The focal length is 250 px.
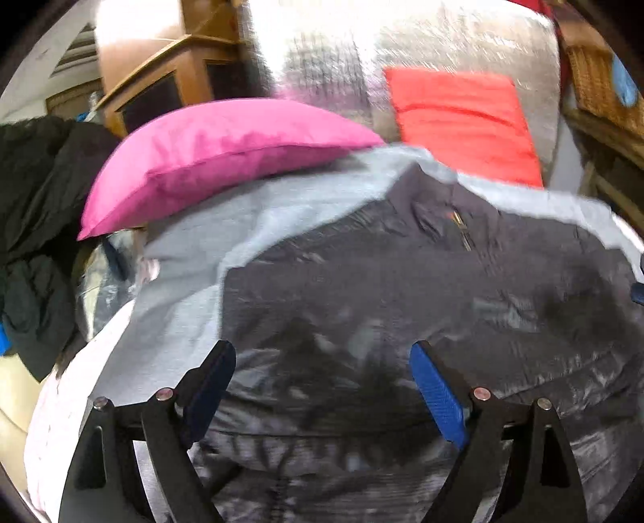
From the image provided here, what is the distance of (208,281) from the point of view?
29.0cm

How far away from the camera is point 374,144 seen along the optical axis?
27.8 cm

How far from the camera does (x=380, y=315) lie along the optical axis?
0.623 ft

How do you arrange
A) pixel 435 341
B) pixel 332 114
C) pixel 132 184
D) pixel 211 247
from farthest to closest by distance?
1. pixel 211 247
2. pixel 332 114
3. pixel 132 184
4. pixel 435 341

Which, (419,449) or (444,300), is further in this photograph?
(444,300)

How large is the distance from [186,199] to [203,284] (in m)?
0.125

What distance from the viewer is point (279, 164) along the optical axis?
29.8 cm

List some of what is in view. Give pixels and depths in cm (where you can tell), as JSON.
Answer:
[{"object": "red cushion", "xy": [463, 121], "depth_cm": 43.8}, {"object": "dark grey padded jacket", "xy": [403, 282], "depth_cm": 20.9}, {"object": "wooden cabinet", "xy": [161, 81]}, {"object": "pale blue sheet", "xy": [193, 258], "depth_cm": 34.0}, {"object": "pink cushion", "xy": [226, 157], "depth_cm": 25.4}]

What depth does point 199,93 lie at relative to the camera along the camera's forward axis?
1.489ft

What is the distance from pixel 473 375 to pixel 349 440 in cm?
9.3

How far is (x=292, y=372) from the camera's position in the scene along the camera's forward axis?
0.546ft

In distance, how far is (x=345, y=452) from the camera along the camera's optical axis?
0.397ft

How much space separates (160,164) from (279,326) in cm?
23.2

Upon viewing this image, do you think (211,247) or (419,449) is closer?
(419,449)

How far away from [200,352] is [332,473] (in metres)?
0.165

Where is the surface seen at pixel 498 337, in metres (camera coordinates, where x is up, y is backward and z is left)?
(-0.049, -0.150, -0.136)

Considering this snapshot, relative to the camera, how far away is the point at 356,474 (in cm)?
11.2

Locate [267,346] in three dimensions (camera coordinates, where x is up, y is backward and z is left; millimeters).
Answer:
(-56, -184, 43)
